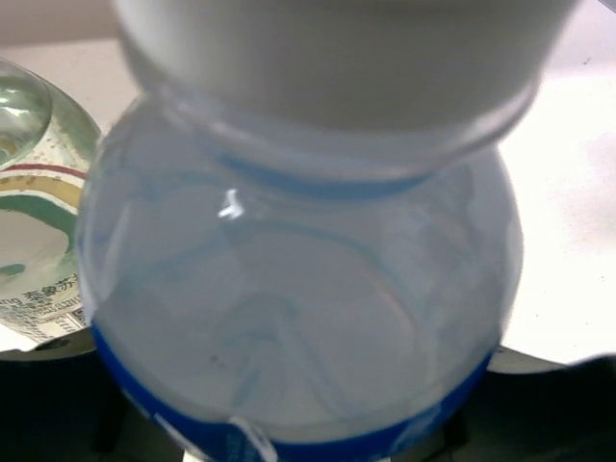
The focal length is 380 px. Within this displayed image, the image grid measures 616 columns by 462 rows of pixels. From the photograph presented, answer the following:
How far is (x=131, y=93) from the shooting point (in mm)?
288

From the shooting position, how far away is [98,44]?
0.316 m

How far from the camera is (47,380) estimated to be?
3.6 cm

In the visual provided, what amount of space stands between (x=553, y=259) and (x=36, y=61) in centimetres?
41.2

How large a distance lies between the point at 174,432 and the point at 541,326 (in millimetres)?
227

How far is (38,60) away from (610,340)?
44.9 cm

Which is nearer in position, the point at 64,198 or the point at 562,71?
the point at 64,198

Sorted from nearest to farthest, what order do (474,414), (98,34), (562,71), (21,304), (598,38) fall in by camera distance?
(474,414) → (21,304) → (98,34) → (562,71) → (598,38)

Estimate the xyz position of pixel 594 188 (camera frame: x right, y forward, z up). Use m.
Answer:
(0.227, 0.294, 0.036)

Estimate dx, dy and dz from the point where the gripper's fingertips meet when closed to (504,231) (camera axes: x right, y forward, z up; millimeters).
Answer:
(144, 111, 19)

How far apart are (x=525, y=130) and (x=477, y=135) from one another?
46 millimetres

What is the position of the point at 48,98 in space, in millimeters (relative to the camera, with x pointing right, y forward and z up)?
(-71, 103, 37)

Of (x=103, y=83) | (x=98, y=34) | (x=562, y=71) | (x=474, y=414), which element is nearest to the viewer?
(x=474, y=414)

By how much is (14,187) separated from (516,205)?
0.290 metres

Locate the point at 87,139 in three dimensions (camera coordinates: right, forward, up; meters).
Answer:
(-0.067, 0.115, 0.029)

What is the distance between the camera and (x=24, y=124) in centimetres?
9.4

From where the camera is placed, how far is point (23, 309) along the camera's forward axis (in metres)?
0.119

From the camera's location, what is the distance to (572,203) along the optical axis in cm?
28.2

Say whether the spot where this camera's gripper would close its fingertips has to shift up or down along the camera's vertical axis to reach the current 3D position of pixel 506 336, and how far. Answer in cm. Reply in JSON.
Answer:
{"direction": "down", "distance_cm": 4.2}

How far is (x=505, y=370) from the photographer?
0.032 meters

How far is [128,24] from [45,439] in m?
0.386

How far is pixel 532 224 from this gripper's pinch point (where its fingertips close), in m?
0.205

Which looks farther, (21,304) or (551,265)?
(551,265)

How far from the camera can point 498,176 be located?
0.944ft

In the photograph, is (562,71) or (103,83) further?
(562,71)

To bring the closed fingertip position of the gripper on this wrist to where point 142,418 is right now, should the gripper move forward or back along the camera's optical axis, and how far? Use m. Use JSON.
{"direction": "back", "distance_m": 0.093}

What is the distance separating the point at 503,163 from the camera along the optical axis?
0.297 metres
